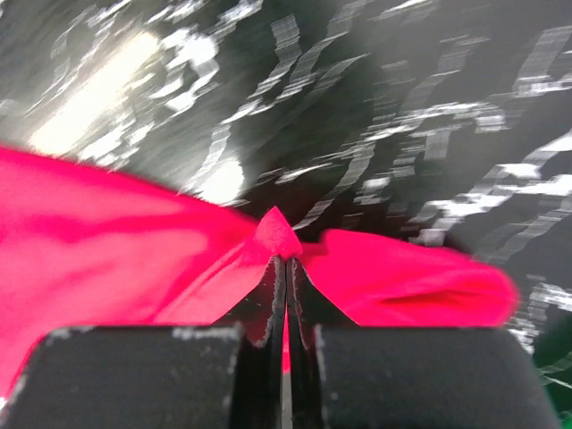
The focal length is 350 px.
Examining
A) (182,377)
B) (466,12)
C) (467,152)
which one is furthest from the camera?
(467,152)

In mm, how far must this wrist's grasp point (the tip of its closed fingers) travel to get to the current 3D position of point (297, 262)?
13

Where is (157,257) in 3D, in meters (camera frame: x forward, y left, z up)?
(0.224, 0.085, -0.025)

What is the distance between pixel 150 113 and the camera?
20.7 cm

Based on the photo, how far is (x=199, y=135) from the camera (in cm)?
21.3

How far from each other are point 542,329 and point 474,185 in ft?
0.456

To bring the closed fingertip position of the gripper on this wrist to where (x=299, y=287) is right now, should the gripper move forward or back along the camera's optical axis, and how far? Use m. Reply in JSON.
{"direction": "back", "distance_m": 0.042}

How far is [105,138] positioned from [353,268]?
17.3 cm

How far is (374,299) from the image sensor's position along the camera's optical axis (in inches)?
8.85

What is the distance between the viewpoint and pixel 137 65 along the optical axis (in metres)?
0.199

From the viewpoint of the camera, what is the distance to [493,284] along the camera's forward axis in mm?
229

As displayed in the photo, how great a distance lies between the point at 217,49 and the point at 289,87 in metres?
0.046

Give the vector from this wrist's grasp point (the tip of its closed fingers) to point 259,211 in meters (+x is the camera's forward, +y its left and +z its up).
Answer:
(0.081, 0.018, 0.024)

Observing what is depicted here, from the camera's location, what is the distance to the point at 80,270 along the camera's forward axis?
22.8cm

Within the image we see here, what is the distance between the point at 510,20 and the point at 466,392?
24.3cm

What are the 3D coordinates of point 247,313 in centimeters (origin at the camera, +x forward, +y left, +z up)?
(8.7, 1.1, -2.4)

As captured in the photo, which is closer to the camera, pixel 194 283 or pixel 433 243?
pixel 194 283

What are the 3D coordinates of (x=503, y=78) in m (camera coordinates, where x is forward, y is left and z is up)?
(0.211, -0.130, 0.085)

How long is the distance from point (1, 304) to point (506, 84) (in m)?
0.362

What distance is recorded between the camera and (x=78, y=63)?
19.7 centimetres

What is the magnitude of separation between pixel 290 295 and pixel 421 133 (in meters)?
0.161

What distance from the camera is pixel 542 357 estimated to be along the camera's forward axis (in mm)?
282

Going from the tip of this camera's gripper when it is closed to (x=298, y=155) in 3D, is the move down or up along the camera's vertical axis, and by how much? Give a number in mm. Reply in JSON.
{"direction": "up", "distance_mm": 59}

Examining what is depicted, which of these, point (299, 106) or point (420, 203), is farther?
point (420, 203)

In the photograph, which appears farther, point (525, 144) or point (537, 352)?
point (537, 352)

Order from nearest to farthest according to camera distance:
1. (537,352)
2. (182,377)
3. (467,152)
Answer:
1. (182,377)
2. (467,152)
3. (537,352)

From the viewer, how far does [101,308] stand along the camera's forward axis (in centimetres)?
23.7
